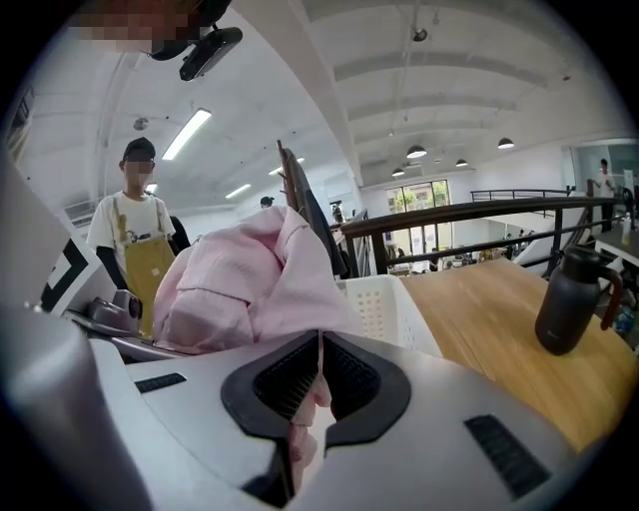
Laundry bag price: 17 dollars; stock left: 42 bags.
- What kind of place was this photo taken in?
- A large indoor room with white walls
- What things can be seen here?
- Gripper, pink cloth, white basket, dark jug, wooden table, railing, people
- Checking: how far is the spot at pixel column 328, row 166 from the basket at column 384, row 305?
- ~5.34m
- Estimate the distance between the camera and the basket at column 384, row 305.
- ~0.24m
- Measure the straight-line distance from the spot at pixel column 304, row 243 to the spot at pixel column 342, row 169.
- ~5.36m
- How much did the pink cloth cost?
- Can't tell from the photo
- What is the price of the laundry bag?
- The laundry bag costs 17 dollars.
